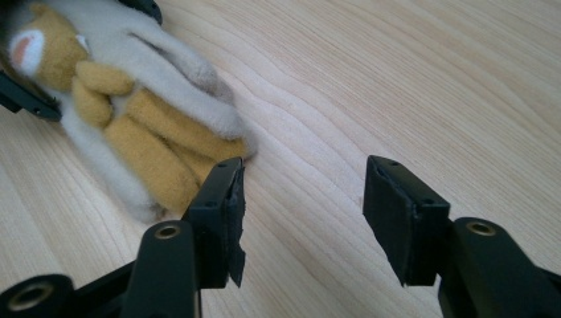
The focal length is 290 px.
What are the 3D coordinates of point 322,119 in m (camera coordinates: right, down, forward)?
(0.027, -0.025, 0.186)

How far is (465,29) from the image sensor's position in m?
0.219

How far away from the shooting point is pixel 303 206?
0.531 feet

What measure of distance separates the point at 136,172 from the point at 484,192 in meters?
0.196

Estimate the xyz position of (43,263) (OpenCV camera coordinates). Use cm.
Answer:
(-12.4, 5.5, 15.0)

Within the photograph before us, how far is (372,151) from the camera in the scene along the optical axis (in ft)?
0.576

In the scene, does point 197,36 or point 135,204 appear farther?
point 197,36

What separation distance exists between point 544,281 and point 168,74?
0.164 metres

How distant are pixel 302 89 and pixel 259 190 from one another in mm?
76

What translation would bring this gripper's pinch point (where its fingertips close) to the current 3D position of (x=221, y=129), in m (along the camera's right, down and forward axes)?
(-0.040, -0.022, 0.041)

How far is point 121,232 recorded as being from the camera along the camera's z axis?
0.512ft

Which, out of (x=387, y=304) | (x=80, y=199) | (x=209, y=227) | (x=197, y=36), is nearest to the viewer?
(x=209, y=227)

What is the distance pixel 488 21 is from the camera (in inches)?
8.73

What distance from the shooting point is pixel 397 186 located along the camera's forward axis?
0.078 meters

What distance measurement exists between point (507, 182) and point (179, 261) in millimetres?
189

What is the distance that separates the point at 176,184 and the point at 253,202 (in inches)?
1.67

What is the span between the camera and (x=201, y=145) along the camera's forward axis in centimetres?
16.0

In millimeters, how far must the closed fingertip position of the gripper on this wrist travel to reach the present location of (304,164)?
60

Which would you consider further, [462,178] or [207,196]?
[462,178]

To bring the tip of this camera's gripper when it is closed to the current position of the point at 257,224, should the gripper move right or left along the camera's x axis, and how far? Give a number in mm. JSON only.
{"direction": "left", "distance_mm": 21}

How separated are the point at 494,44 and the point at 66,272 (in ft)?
1.025

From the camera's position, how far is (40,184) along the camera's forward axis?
0.168 m

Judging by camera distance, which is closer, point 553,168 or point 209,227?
point 209,227

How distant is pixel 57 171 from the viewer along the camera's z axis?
0.172 meters

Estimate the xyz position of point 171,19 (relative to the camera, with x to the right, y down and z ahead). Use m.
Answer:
(-0.086, -0.110, 0.226)

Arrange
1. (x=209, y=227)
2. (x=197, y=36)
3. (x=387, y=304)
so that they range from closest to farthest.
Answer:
(x=209, y=227) < (x=387, y=304) < (x=197, y=36)

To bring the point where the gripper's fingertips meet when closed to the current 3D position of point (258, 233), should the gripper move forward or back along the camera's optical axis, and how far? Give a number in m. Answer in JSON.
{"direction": "forward", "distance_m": 0.043}
